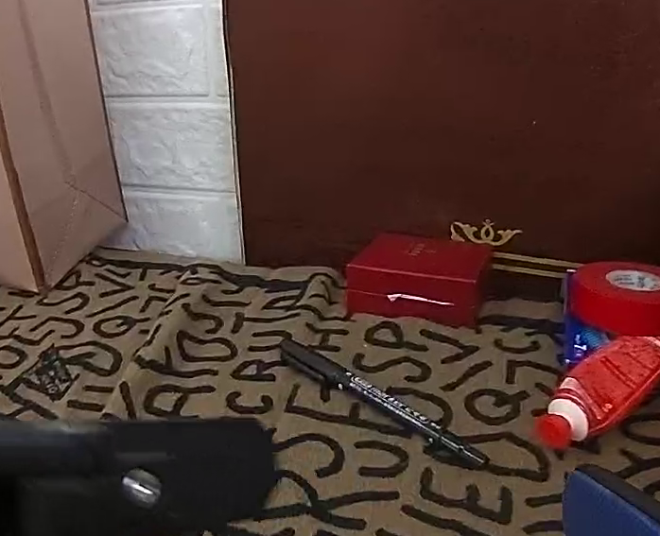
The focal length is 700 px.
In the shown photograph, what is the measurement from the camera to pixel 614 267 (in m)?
0.390

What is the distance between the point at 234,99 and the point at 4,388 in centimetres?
24.6

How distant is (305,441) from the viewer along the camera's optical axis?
12.73 inches

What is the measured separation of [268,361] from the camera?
38.4 centimetres

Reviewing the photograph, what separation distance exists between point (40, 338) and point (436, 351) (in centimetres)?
24.3

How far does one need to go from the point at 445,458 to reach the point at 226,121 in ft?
0.994

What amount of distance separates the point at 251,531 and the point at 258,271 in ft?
0.800

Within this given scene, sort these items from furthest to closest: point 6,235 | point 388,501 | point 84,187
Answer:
point 84,187 > point 6,235 > point 388,501

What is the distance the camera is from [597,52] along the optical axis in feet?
1.252

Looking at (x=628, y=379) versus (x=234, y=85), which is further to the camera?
(x=234, y=85)

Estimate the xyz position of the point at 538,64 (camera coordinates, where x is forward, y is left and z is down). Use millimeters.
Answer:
(397, -124, -122)

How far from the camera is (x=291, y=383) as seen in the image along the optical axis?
1.201 ft

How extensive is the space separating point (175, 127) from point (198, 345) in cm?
19.6

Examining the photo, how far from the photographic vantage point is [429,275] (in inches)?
16.18

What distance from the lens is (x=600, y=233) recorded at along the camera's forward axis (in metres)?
0.425

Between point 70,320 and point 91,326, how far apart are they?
2.0 cm

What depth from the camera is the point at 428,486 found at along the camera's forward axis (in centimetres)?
29.3

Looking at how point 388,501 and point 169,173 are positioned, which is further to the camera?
point 169,173

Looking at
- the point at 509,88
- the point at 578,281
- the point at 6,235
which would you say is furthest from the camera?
the point at 6,235

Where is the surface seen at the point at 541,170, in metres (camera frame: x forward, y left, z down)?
(0.423, -0.131, -0.061)

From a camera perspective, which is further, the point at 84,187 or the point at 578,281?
the point at 84,187

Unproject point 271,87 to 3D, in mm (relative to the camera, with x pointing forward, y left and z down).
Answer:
(466, 39, -122)

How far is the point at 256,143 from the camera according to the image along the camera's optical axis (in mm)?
488
